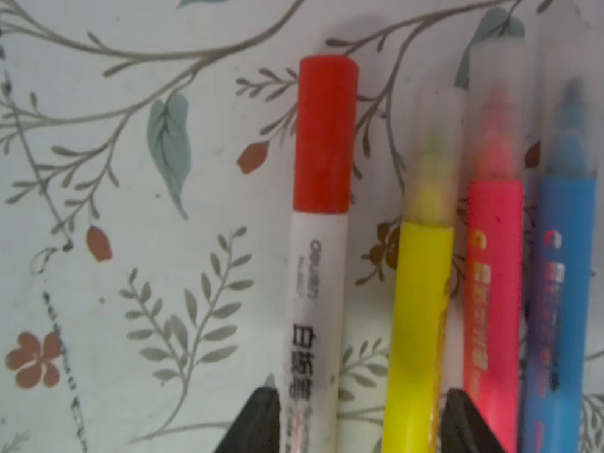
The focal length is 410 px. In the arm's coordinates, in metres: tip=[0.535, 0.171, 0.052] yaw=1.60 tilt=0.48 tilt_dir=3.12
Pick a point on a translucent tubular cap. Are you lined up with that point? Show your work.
Translucent tubular cap: at (431, 196)
Where the gripper would land: (353, 360)
Gap right in the picture ≈ 0.021 m
Gap up in the picture ≈ 0.046 m
Picture right, in the arm's axes = (cos(yaw), sin(yaw)) = (cos(1.60), sin(1.60)) = (-0.029, 1.000)
Picture up, in the arm's axes = (-sin(yaw), cos(yaw)) = (-1.000, -0.029)
Move = gap right × picture right + gap up × picture up = 0.021 × (-0.029, 1.000) + 0.046 × (-1.000, -0.029) = (-0.047, 0.020) m
Goal = tip + move = (0.535, 0.171) + (-0.047, 0.020) = (0.488, 0.191) m
Length of the move = √((-0.047)² + 0.020²) = 0.051 m
Lined up (within 0.02 m)? 0.051 ≥ 0.02, so no
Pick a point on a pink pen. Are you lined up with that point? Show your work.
Pink pen: at (492, 172)
Where the gripper would land: (353, 360)
Gap right in the picture ≈ 0.038 m
Gap up in the picture ≈ 0.052 m
Picture right, in the arm's axes = (cos(yaw), sin(yaw)) = (cos(1.60), sin(1.60)) = (-0.029, 1.000)
Picture up, in the arm's axes = (-sin(yaw), cos(yaw)) = (-1.000, -0.029)
Move = gap right × picture right + gap up × picture up = 0.038 × (-0.029, 1.000) + 0.052 × (-1.000, -0.029) = (-0.053, 0.036) m
Goal = tip + move = (0.535, 0.171) + (-0.053, 0.036) = (0.482, 0.207) m
Length of the move = √((-0.053)² + 0.036²) = 0.064 m
Lined up (within 0.02 m)? 0.064 ≥ 0.02, so no
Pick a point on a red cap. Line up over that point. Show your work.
Red cap: at (325, 119)
Where the gripper would land: (353, 360)
Gap right in the picture ≈ -0.007 m
Gap up in the picture ≈ 0.064 m
Picture right, in the arm's axes = (cos(yaw), sin(yaw)) = (cos(1.60), sin(1.60)) = (-0.029, 1.000)
Picture up, in the arm's axes = (-sin(yaw), cos(yaw)) = (-1.000, -0.029)
Move = gap right × picture right + gap up × picture up = -0.007 × (-0.029, 1.000) + 0.064 × (-1.000, -0.029) = (-0.064, -0.009) m
Goal = tip + move = (0.535, 0.171) + (-0.064, -0.009) = (0.471, 0.162) m
Length of the move = √((-0.064)² + (-0.009)²) = 0.065 m
Already lined up (within 0.02 m)? 0.065 ≥ 0.02, so no
